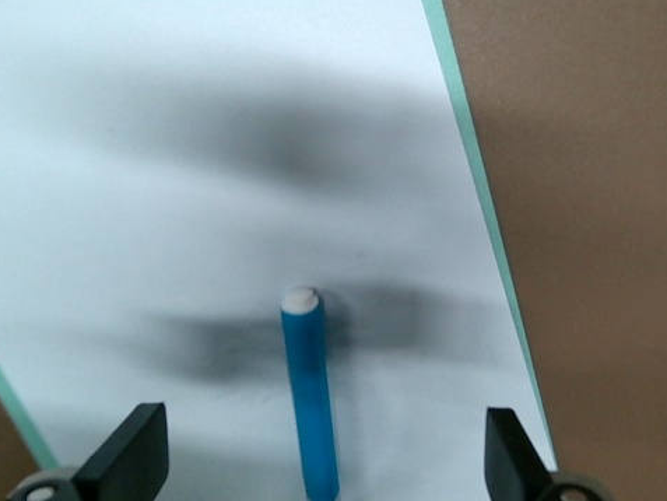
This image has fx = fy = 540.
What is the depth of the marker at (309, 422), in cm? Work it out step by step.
Physical span ≈ 1.5 cm
Endpoints: (297, 424), (332, 420)
Span in pixels = sqrt((332 - 297)^2 + (424 - 420)^2) = 35 px
Distance = focal length * physical span / span in pixels = 540 * 1.5 / 35 = 23.1 cm
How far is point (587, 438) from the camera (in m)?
0.257
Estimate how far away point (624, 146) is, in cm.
22.0
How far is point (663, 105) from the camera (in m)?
0.216
